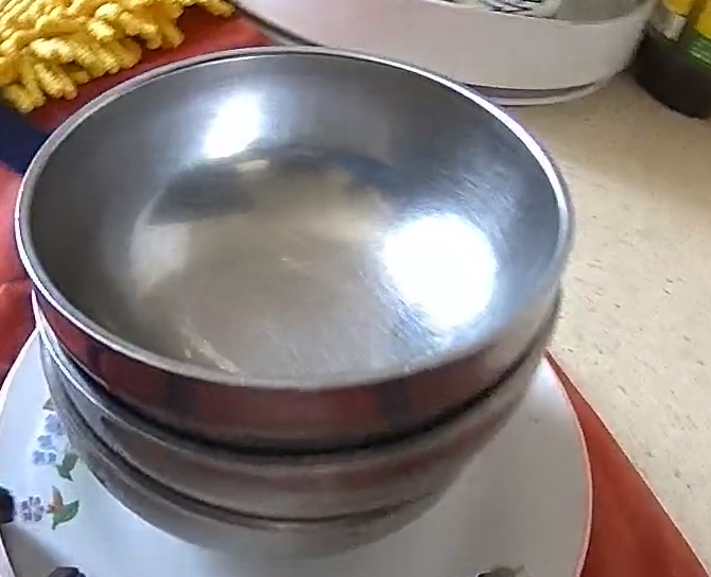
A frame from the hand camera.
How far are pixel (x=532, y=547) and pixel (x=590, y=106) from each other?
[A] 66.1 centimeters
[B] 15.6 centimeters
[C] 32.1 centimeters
[C] 32.1 centimeters
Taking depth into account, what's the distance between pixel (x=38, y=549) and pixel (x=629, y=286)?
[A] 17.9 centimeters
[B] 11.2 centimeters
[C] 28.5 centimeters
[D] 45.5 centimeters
[C] 28.5 centimeters
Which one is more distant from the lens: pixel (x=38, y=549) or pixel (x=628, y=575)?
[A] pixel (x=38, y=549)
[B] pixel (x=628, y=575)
[B] pixel (x=628, y=575)
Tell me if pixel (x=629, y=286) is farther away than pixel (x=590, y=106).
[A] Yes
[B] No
[B] No
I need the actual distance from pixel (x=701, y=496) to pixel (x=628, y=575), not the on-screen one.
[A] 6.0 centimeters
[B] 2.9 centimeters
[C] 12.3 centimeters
[A] 6.0 centimeters
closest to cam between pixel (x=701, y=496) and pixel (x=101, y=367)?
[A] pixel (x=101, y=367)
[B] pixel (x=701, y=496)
[A] pixel (x=101, y=367)
